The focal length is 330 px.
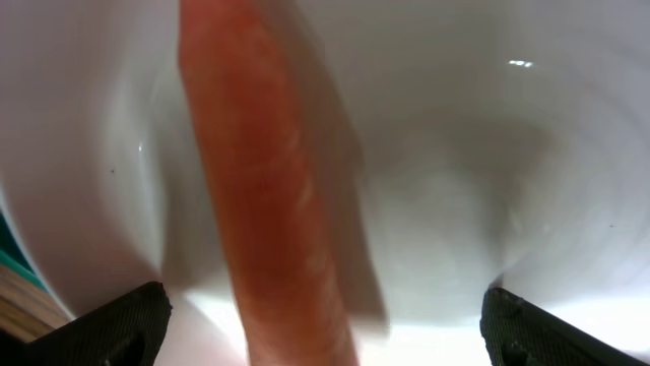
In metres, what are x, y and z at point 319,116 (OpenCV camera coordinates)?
(-0.001, -0.015, 0.071)

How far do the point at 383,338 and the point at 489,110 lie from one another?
8.1 centimetres

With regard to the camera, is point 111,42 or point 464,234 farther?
point 464,234

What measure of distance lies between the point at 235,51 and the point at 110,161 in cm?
3.9

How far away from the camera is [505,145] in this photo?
7.1cm

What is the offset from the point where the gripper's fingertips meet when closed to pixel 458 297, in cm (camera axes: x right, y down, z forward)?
(4.0, 0.0, 0.2)

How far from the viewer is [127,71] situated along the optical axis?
0.065 meters

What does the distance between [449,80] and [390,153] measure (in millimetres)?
19

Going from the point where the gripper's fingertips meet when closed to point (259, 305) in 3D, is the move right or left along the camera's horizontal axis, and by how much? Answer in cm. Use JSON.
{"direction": "left", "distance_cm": 1.8}

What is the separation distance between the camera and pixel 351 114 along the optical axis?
0.230ft

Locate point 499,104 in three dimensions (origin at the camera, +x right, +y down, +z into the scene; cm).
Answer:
(3.5, -1.6, 6.5)

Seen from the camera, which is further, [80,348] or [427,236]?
[427,236]

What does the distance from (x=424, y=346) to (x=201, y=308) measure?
0.246ft

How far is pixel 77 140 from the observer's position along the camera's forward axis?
0.224 ft

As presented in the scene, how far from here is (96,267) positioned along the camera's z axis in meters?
0.082

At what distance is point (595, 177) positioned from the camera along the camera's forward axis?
0.236ft

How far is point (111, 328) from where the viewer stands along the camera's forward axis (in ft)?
0.232

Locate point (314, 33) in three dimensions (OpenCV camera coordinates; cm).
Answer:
(-0.2, -2.8, 6.2)

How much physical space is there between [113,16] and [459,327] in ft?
0.393

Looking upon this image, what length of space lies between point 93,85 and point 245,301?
2.56 inches

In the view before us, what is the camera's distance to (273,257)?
8.5cm

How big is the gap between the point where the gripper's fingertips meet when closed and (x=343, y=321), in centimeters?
1.5

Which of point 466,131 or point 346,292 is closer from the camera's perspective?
point 466,131

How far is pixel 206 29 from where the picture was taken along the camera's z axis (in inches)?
2.43
